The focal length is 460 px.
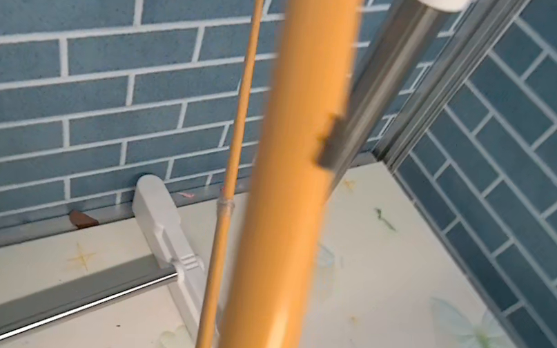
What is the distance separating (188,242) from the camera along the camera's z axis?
48.4 cm

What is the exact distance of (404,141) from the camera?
722mm

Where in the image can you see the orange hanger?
(310, 140)

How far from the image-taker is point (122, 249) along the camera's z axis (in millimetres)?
478

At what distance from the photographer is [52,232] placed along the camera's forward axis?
1.531ft

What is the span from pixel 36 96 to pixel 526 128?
54.1cm

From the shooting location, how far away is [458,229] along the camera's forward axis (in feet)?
2.30

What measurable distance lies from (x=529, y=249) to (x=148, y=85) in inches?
19.35

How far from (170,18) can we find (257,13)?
0.379ft

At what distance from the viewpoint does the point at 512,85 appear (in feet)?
2.04

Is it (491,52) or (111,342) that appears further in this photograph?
(491,52)

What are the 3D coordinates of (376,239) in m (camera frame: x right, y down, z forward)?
(0.115, 0.082, 0.621)

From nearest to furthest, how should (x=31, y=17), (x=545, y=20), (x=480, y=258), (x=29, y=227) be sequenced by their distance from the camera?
1. (x=31, y=17)
2. (x=29, y=227)
3. (x=545, y=20)
4. (x=480, y=258)

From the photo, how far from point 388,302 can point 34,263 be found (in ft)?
1.32

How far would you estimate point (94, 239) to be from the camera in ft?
1.55

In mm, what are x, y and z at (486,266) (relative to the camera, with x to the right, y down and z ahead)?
(262, 120, 677)

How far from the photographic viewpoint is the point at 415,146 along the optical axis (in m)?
0.74

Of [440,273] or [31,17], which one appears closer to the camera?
[31,17]
